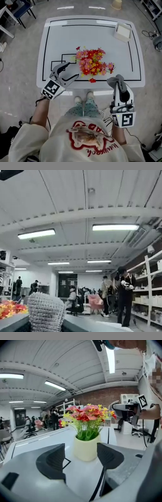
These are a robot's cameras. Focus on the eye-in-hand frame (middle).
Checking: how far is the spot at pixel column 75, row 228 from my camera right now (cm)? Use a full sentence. The range from the camera to the spot at pixel column 75, row 228 is 340.8 centimeters.
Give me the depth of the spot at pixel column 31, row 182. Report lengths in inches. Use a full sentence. The distance between the lens and the spot at pixel column 31, row 182 is 65.2 inches.
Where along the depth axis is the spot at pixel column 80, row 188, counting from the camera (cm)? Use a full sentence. The distance from the camera to the spot at pixel column 80, row 188 is 202.2 centimeters.
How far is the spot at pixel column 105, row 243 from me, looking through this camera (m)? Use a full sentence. The spot at pixel column 105, row 243 is at a depth of 4.510 meters.
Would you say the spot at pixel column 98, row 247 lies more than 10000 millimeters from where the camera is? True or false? False.
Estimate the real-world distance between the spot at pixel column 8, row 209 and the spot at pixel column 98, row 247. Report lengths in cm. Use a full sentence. The distance from the spot at pixel column 8, row 209 to the spot at pixel column 98, row 247 is 372.9 centimeters.
